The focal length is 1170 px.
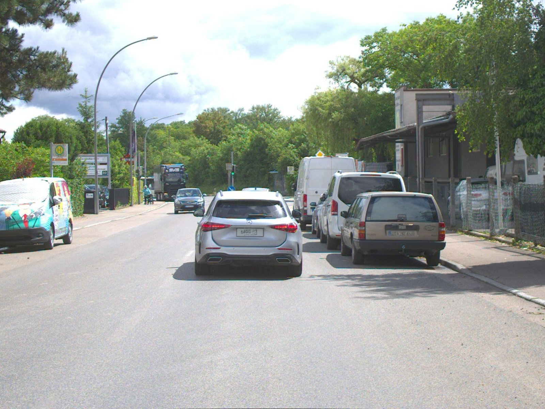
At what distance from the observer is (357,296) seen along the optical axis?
1648cm

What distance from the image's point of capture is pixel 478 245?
28.0 m

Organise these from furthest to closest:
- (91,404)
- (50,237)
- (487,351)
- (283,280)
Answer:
1. (50,237)
2. (283,280)
3. (487,351)
4. (91,404)

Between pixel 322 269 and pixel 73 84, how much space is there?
1028 cm

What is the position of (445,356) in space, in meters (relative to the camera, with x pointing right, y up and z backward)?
(1.59, -1.39, -10.78)

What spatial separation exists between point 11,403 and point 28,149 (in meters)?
49.0

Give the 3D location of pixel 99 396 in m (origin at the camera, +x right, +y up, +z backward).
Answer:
(-1.26, -1.39, -8.50)

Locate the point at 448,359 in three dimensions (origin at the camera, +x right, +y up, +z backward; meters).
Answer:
(1.58, -1.38, -10.51)

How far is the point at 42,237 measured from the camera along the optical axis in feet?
94.2

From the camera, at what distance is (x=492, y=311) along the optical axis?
14.8 metres

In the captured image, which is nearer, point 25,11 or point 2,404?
point 2,404

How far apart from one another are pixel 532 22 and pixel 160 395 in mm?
13680

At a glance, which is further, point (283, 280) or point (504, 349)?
point (283, 280)

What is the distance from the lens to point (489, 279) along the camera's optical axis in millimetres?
19490

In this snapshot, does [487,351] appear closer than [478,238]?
Yes

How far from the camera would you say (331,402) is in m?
8.39

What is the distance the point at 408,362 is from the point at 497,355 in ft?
3.31

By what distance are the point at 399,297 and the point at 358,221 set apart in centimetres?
782

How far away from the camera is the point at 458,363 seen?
1021 centimetres

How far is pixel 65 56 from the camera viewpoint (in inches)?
1130

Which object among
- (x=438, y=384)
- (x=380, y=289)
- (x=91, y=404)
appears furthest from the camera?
(x=380, y=289)

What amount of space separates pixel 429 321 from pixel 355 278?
630 cm

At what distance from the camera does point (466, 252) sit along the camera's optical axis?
25.4 meters
